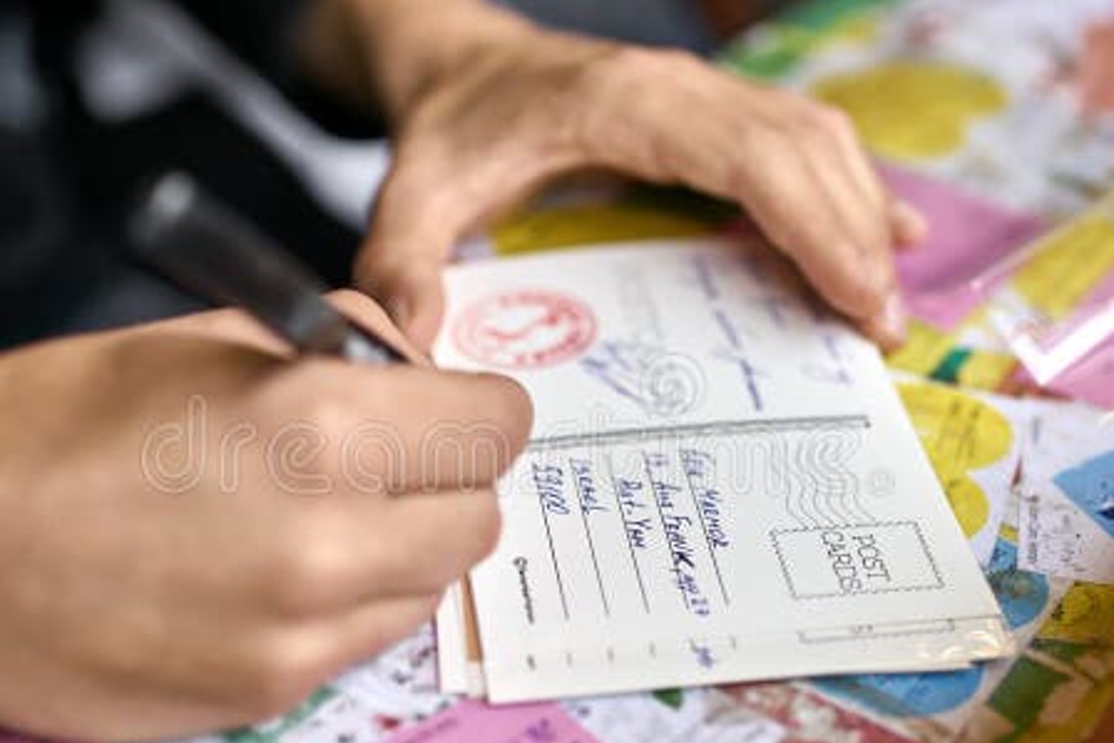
how wide would u say the white card at <704, 483> is
In mm, please. Digits only. -> 122
In terms of distance to the camera, which is greater: the white card at <704, 483> or the black pen at <242, 269>? -> white card
Tell me how far it is between the black pen at <242, 269> and the white card at <704, 483>. In mm, please. Digits only. -> 157
